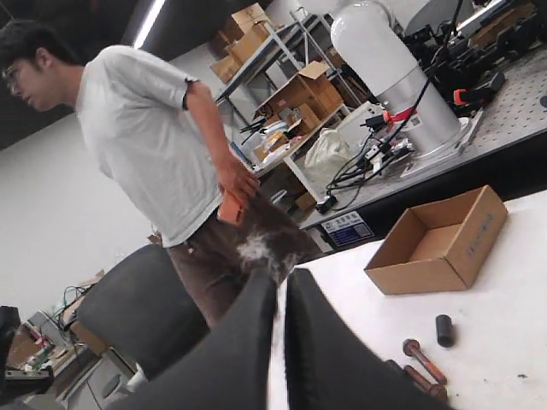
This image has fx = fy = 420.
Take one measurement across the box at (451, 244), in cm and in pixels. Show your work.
True span ≈ 19.0 cm
Edge pixels: (365, 270), (501, 230)
Span in the image = √((501 - 365)² + (270 - 230)²) = 142 px
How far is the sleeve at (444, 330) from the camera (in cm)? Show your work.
True span ≈ 3.8 cm
Edge pixels: (443, 314), (447, 348)
Span in the image = √((447 - 443)² + (348 - 314)²) = 34 px
Depth = focal length × true span / span in the image = 420 × 3.8 / 34 = 46.9 cm
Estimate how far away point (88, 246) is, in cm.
399.9
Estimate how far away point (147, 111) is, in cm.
120.7
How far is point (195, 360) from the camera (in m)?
0.076
